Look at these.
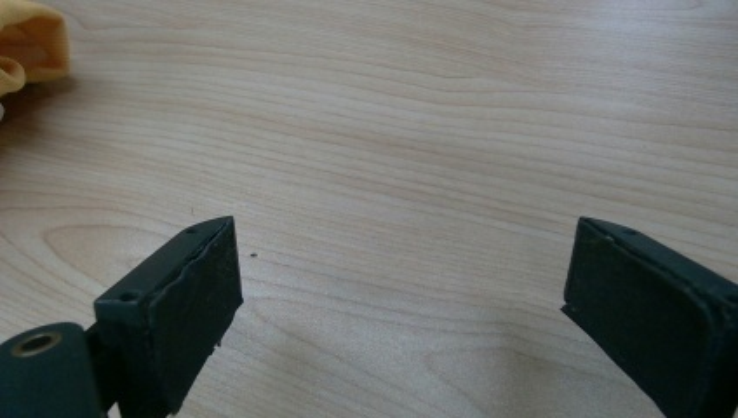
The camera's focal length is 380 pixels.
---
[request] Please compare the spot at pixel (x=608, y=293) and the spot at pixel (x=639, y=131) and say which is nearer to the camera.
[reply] The spot at pixel (x=608, y=293).
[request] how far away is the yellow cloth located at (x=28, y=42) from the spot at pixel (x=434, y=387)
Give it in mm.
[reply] Around 222 mm.
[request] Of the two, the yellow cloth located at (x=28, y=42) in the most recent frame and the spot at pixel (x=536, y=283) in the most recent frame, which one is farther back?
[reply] The yellow cloth located at (x=28, y=42) in the most recent frame.
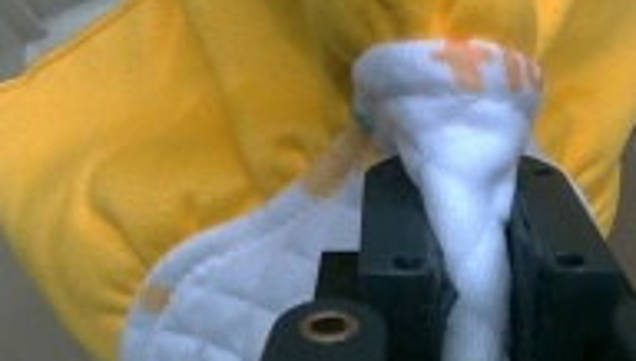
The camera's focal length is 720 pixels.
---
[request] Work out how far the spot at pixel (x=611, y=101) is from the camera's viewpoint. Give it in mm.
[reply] Around 121 mm.
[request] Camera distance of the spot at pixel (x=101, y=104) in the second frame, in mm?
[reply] Around 171 mm.
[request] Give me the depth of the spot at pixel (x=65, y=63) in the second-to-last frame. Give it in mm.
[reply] Around 180 mm.
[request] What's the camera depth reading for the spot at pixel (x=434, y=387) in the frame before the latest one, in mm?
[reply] Around 106 mm.
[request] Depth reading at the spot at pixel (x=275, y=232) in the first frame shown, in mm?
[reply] Around 136 mm.
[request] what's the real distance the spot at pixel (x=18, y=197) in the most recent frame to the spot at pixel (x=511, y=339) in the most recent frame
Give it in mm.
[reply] Around 128 mm.
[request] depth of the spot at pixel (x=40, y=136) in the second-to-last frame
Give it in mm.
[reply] Around 169 mm.
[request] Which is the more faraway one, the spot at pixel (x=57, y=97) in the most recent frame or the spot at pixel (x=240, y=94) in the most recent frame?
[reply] The spot at pixel (x=57, y=97) in the most recent frame.
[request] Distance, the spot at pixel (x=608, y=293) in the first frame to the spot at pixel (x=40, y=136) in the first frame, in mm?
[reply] Around 223 mm.
